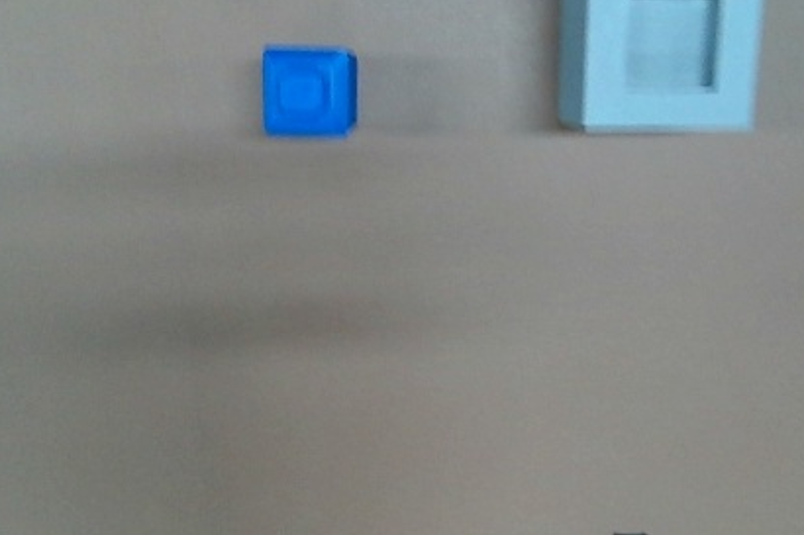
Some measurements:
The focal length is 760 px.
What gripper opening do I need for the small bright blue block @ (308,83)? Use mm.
Around 47 millimeters.
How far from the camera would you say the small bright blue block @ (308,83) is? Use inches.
Around 15.1 inches.
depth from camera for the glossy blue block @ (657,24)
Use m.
Around 0.393 meters.
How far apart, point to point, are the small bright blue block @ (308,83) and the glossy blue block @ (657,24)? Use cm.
Around 18.4 centimeters.
